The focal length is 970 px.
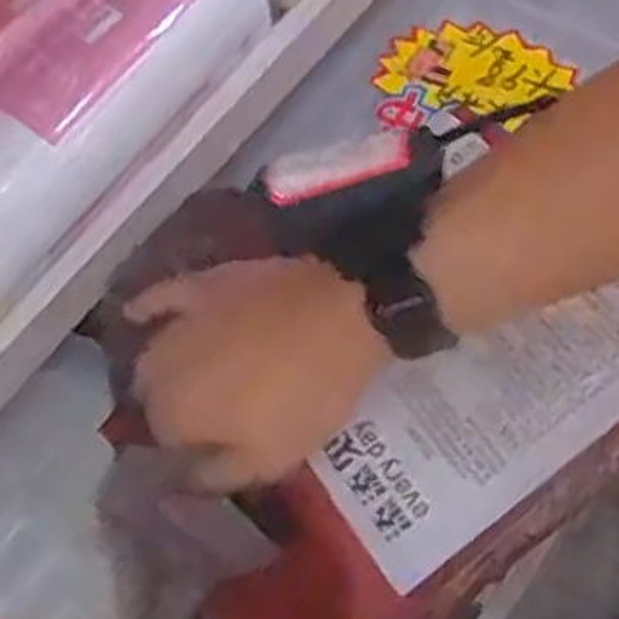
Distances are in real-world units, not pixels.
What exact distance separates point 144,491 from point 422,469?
129mm

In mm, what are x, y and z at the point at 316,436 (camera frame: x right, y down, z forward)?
(4, 57, 447)

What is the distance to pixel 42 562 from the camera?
0.571 metres

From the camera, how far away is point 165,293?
49.6 cm

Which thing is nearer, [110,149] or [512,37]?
[110,149]

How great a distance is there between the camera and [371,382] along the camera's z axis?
457mm

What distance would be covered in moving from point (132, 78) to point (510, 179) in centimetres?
22.5

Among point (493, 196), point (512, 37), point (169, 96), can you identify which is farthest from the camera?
point (512, 37)

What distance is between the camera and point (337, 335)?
1.482 feet

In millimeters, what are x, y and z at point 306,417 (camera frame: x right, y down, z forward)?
(0, 48, 446)

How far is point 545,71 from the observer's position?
64.4cm

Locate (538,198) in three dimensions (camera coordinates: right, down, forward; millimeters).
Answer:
(92, -45, 379)

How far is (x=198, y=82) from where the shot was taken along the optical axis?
535 millimetres

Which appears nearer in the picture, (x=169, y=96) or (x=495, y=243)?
(x=495, y=243)

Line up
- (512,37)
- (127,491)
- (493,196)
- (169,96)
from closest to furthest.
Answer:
1. (493,196)
2. (127,491)
3. (169,96)
4. (512,37)

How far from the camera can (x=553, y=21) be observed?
0.664m

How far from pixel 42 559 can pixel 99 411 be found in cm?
8.4

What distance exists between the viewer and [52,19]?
0.529m

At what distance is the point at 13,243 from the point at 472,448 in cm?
24.3

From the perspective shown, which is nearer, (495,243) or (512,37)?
(495,243)

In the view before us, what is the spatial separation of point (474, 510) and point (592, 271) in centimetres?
12.6

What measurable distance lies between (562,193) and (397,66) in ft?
1.040

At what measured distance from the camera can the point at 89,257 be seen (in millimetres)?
522
